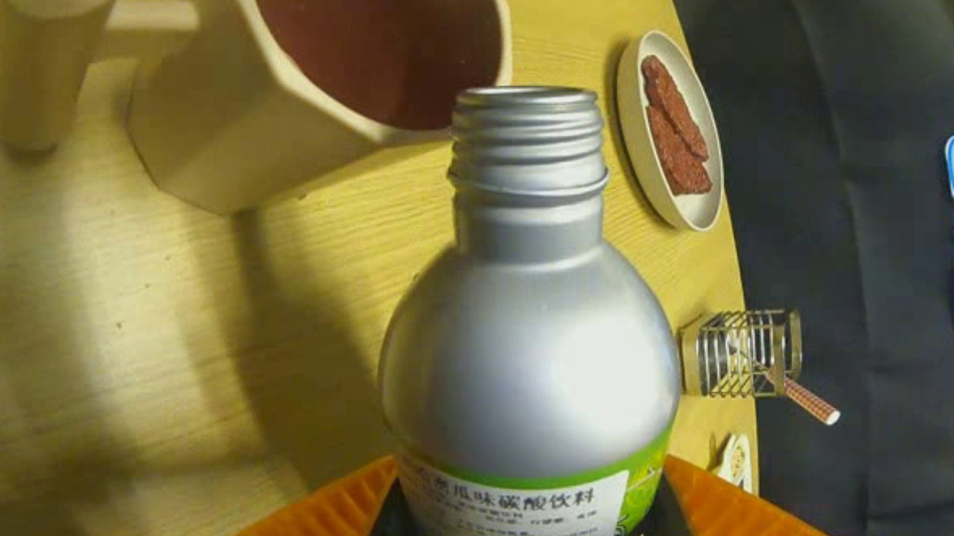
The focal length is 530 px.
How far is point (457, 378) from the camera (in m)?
0.087
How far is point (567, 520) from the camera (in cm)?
9.3
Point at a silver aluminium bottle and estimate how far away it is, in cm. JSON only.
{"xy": [528, 350], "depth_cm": 8.6}
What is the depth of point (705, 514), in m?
0.105
